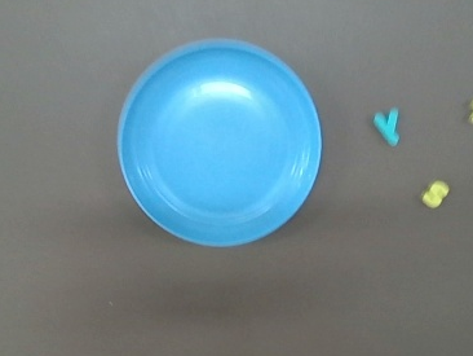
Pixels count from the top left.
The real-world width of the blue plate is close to 0.197 m.
